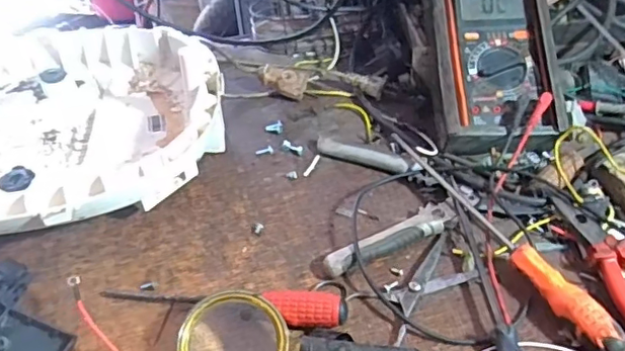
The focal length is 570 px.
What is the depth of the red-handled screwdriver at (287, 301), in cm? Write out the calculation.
Opposite edges: (103, 296), (344, 296)
Real size parallel to the image plane ≈ 16.4 cm
Size in pixels = 344 − 103 = 241 px
Distance = focal length × real size / size in pixels = 570 × 16.4 / 241 = 38.8 cm
